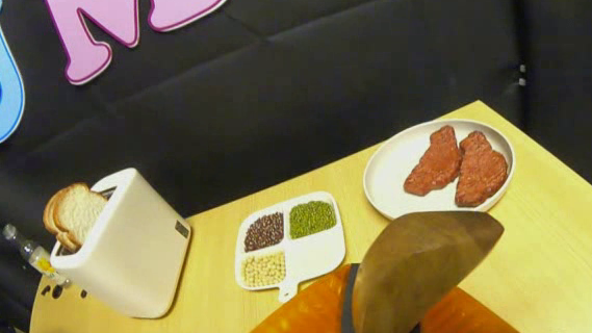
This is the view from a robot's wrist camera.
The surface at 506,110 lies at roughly 706 millimetres from the camera.
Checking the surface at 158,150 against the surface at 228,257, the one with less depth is the surface at 228,257.
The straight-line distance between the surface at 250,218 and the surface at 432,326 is 447 millimetres.
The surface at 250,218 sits 521 millimetres from the camera.
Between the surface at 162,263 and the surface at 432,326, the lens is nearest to the surface at 432,326.
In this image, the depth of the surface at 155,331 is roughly 413 millimetres.
